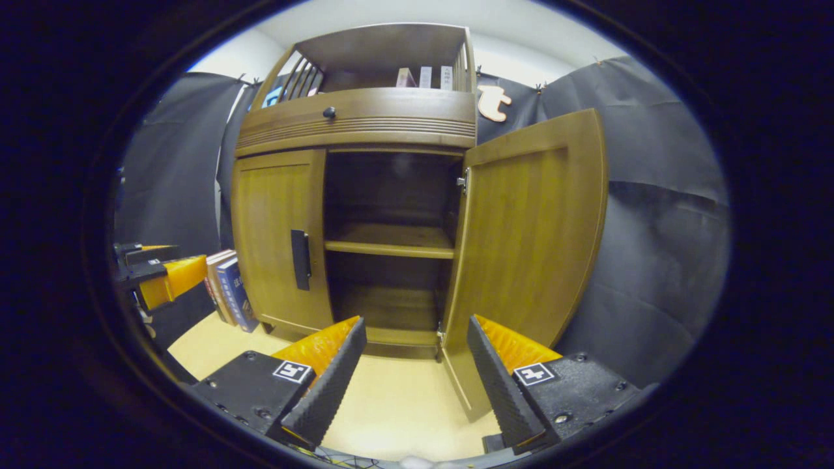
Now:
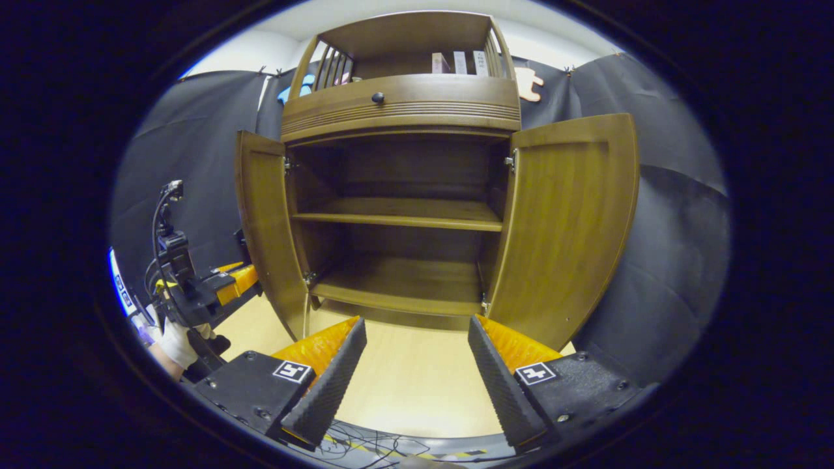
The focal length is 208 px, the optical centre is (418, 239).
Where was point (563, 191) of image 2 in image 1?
[517, 210]
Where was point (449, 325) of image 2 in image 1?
[406, 354]
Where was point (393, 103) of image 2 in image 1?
[346, 119]
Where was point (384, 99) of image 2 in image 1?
[336, 115]
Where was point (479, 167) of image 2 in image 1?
[436, 190]
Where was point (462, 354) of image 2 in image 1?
[421, 382]
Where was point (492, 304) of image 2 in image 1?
[447, 333]
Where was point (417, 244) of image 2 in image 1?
[373, 270]
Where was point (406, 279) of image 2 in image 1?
[361, 306]
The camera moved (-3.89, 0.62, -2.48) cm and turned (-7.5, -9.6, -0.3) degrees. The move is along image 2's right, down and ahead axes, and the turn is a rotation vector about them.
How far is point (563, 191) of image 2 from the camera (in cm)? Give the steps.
In image 1: (517, 210)
Lens distortion: too large to triangulate
Depth by eye ≈ 21.2 cm
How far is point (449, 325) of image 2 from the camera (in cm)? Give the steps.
In image 1: (406, 354)
Lens distortion: too large to triangulate
Depth by eye ≈ 60.1 cm
